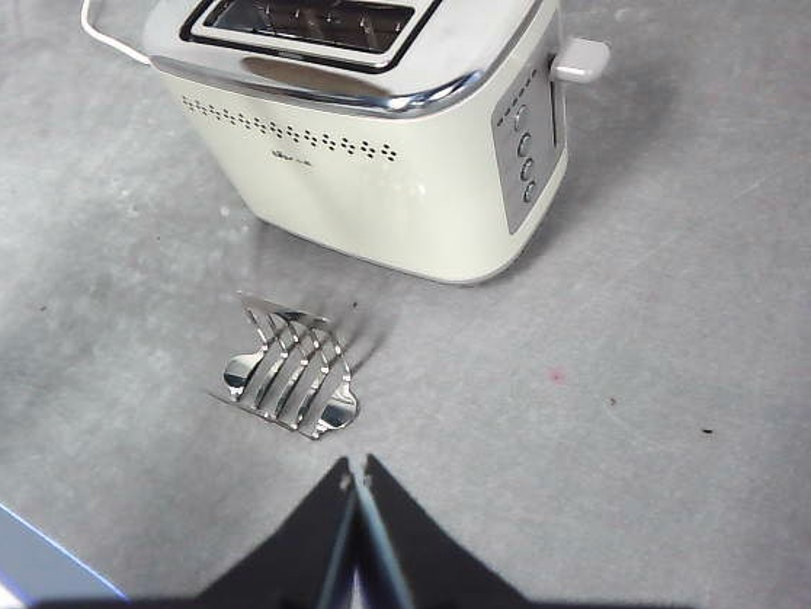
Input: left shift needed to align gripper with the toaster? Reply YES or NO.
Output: NO
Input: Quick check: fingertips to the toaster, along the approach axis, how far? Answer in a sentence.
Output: The forward distance from the fingertips along the approach axis to the toaster is 255 mm.
